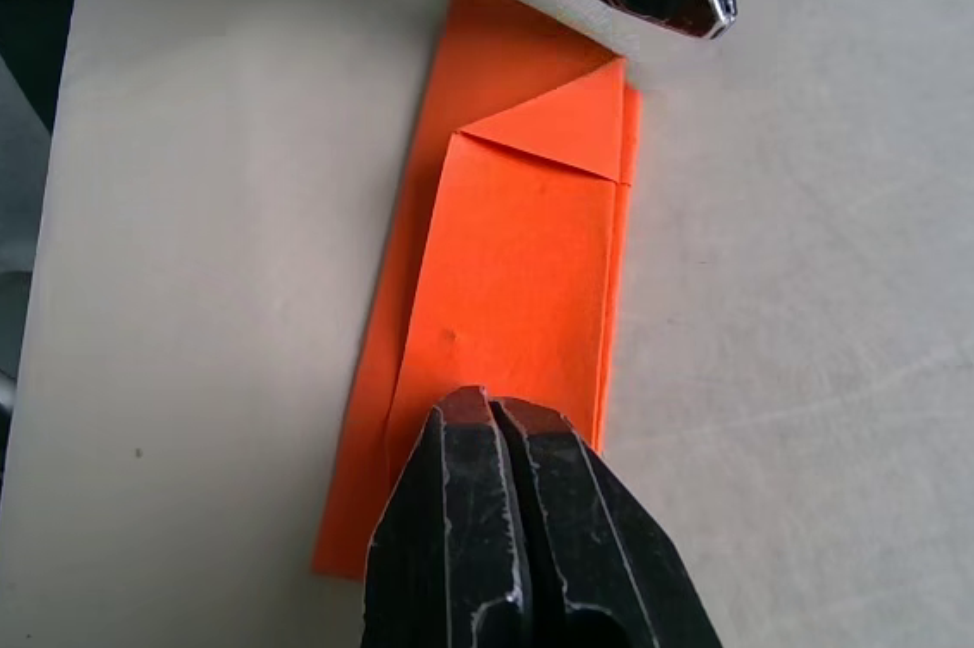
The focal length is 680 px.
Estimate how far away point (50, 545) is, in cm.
10.6
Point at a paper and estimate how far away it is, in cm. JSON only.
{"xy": [499, 286], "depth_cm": 11.1}
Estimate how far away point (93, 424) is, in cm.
11.6
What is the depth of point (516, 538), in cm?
6.3
